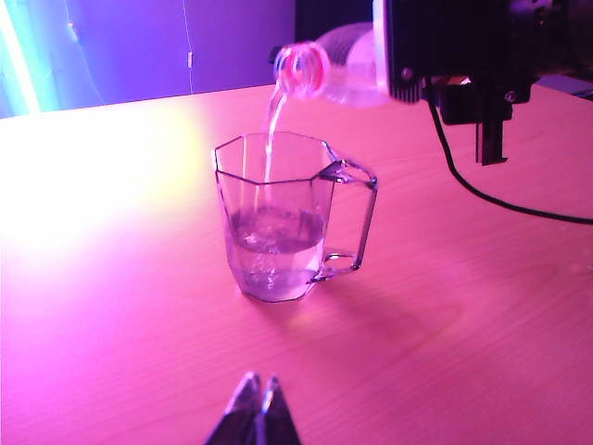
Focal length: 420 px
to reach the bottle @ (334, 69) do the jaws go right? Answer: Yes
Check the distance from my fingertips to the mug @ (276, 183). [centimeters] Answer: 15.8 cm
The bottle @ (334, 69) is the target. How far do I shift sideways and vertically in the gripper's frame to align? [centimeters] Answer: Right: 2.8 cm / up: 3.3 cm
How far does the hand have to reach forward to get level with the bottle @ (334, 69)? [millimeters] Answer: 235 mm
